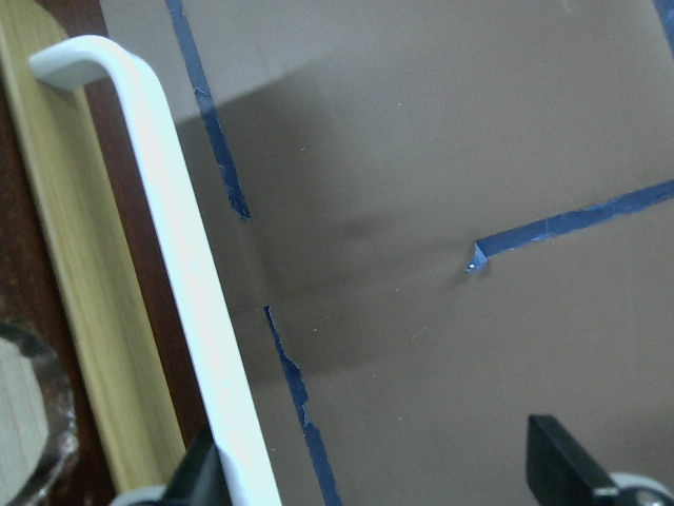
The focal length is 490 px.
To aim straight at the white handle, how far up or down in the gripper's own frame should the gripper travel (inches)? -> Target offset 4.8 inches up.
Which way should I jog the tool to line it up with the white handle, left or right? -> Should be left.
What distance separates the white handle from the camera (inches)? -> Estimated at 6.1 inches.
